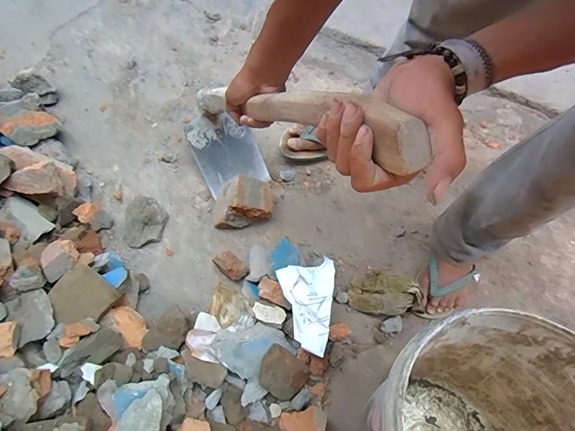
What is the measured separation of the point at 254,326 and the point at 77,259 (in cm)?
39.3

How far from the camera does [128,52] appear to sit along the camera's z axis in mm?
1109

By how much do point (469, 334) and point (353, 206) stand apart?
0.447 m

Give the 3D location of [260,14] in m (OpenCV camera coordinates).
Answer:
(-0.088, -0.649, 1.150)

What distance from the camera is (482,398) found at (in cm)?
69.2

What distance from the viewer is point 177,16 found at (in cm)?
118.7

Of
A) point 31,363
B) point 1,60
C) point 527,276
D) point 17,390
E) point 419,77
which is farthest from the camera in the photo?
point 1,60

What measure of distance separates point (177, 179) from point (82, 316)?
403mm

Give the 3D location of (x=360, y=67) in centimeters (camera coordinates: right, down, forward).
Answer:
(21.7, -44.5, 107.8)

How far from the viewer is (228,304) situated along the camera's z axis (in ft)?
2.491

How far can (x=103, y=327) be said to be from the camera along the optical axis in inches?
26.40

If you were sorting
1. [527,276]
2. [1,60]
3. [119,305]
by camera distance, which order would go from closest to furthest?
[119,305]
[527,276]
[1,60]

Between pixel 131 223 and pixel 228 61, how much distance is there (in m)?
0.601

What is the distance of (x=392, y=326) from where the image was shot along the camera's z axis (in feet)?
2.583

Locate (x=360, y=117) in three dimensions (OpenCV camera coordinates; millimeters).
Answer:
(56, -76, 277)

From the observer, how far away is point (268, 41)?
1.534 feet

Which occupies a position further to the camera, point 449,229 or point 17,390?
point 449,229

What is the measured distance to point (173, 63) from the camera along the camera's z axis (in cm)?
110.3

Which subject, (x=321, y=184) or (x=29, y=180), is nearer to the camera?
(x=29, y=180)

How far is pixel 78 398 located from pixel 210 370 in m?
0.223

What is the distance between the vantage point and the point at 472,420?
0.721m

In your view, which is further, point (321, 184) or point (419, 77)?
point (321, 184)

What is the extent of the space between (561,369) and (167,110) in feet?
3.424
